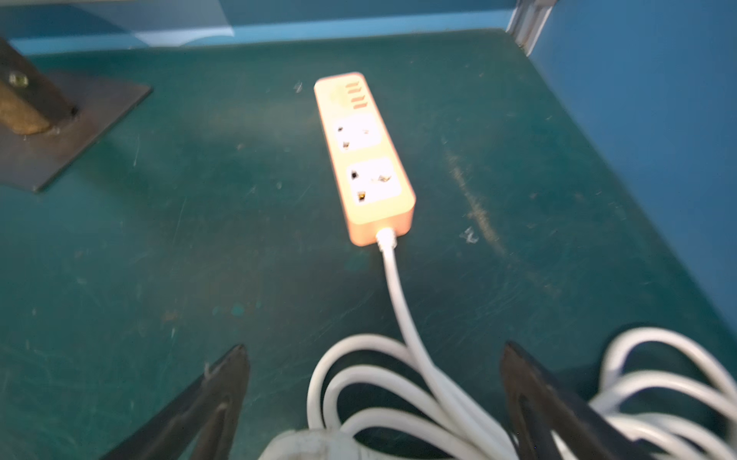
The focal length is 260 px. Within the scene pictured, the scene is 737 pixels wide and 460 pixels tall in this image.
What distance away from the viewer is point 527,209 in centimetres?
21.8

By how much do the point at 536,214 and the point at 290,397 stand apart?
0.724 feet

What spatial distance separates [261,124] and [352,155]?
124 millimetres

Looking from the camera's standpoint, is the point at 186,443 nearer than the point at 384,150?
Yes

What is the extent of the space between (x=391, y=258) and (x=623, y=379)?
0.142 metres

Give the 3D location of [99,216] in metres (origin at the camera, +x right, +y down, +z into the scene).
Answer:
(-0.221, 0.001, 0.212)

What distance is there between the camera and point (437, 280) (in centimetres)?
18.5

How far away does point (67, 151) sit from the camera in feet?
0.803

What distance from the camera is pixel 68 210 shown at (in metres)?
0.215

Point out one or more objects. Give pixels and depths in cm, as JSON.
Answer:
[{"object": "power strip", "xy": [366, 159], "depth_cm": 20.6}]

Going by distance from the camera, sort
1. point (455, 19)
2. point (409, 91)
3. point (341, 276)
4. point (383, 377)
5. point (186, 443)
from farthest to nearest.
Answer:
point (455, 19) > point (409, 91) > point (341, 276) > point (383, 377) > point (186, 443)

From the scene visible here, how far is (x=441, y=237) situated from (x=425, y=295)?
4.7 cm

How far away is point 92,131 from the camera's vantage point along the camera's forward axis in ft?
0.849

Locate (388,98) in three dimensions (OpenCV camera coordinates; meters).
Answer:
(0.022, -0.124, 0.294)

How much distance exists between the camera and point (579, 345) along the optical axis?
0.163 m

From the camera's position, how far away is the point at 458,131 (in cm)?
26.7

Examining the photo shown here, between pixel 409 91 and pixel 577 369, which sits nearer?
pixel 577 369

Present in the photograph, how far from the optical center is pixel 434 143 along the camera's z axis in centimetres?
25.7
